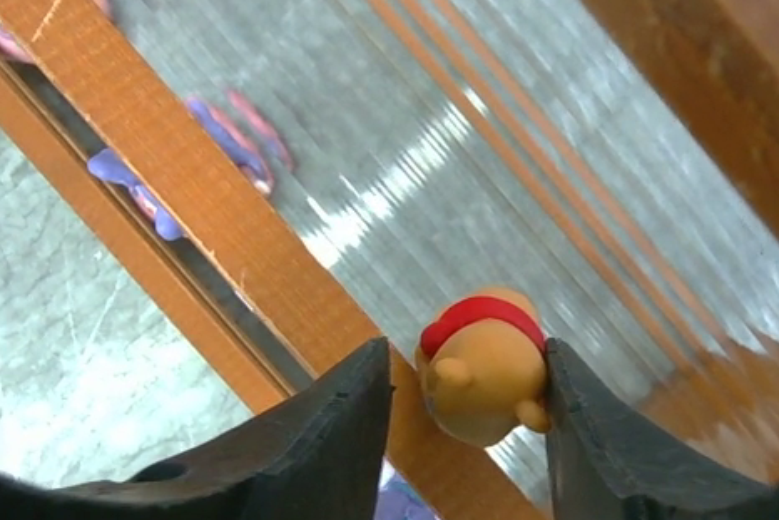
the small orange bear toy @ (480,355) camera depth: 5.2 in.
